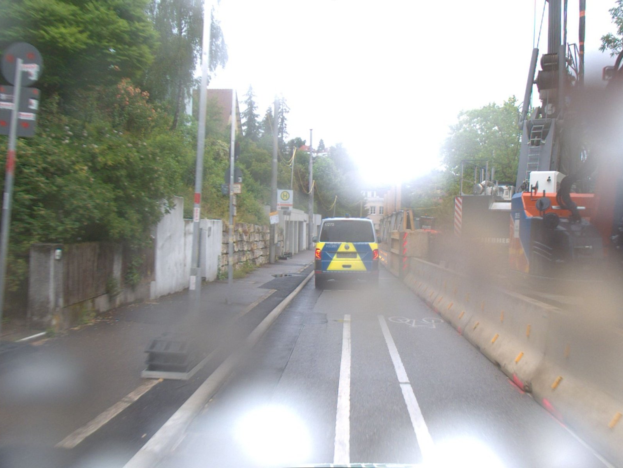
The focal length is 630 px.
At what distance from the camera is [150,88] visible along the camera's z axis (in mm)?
29527

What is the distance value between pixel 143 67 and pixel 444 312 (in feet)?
22.2

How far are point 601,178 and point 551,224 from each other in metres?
1.09

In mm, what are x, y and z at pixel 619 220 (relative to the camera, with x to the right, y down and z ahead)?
(3970, -170, 7988)

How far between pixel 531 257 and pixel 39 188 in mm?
6641

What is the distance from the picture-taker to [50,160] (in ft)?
28.4

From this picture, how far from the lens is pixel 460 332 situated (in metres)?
9.72

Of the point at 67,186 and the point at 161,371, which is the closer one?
the point at 161,371

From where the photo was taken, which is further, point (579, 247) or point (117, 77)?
point (117, 77)

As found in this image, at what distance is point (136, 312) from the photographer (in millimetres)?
10108

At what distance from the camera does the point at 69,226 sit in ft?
27.4

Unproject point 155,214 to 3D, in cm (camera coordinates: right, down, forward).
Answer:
(-275, -33, 1114)

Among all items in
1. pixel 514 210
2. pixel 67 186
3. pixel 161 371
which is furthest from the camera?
pixel 514 210

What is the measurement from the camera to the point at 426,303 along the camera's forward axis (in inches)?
534

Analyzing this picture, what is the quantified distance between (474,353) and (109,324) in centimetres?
506

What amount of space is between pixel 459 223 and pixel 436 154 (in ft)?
101

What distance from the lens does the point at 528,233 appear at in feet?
29.3

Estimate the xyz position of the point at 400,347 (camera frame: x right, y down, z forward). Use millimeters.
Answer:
(1185, 1445, 8364)

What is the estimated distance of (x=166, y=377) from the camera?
623 centimetres

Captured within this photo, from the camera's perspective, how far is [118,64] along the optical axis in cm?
991

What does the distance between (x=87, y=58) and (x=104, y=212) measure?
229 cm

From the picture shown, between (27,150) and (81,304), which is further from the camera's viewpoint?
(81,304)

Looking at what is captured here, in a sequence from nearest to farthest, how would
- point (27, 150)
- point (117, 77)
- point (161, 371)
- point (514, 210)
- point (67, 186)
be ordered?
1. point (161, 371)
2. point (27, 150)
3. point (67, 186)
4. point (514, 210)
5. point (117, 77)
